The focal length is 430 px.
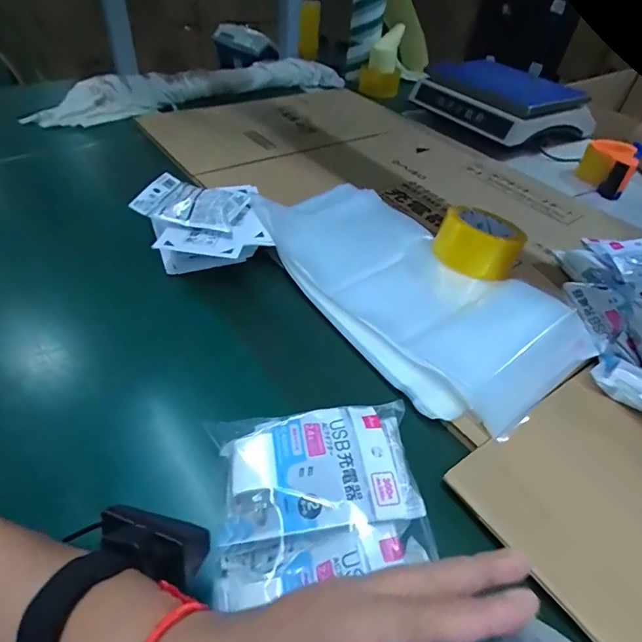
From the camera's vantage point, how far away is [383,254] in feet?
1.88

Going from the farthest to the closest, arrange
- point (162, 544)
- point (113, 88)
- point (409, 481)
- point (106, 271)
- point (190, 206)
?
point (113, 88)
point (106, 271)
point (190, 206)
point (409, 481)
point (162, 544)

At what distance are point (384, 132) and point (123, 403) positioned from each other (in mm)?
830

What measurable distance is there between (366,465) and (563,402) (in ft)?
0.84

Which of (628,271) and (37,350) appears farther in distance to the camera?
(37,350)

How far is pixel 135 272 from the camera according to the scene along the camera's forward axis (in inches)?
28.02

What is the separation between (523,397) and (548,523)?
12.3cm

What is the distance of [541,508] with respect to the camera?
0.43m

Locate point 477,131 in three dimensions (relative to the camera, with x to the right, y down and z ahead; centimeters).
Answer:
(33.7, -40.7, 92.7)

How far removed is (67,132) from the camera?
0.91 meters

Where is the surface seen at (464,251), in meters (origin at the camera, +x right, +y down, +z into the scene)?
(0.188, -0.091, 0.566)

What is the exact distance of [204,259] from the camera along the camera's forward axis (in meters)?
0.57

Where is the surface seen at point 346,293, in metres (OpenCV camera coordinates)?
(0.031, -0.033, 0.513)

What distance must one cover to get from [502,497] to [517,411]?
91mm

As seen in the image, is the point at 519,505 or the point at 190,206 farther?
the point at 190,206

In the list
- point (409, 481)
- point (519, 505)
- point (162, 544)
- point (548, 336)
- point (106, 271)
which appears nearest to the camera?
point (162, 544)

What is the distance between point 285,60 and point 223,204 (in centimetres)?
64.2

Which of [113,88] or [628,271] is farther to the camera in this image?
[113,88]

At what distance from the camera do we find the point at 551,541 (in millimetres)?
416

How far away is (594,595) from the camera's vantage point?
1.269 feet

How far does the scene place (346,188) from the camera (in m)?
0.68

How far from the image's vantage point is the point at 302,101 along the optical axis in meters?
0.95

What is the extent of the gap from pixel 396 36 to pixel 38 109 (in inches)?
32.56
